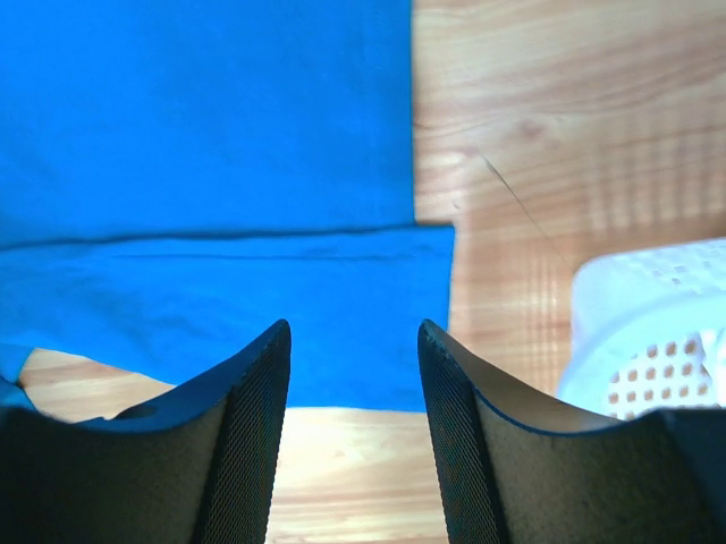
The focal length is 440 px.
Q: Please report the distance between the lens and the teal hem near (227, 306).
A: 25.6 cm.
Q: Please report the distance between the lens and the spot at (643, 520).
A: 3.8 cm.
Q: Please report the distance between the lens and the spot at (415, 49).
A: 18.9 cm.
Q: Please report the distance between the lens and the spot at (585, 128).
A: 19.7 cm.
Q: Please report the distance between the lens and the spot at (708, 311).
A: 11.9 cm.
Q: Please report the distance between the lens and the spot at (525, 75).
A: 19.0 cm.
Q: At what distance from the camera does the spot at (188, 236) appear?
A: 23.8 cm.
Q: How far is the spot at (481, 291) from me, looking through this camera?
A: 23.9 cm.
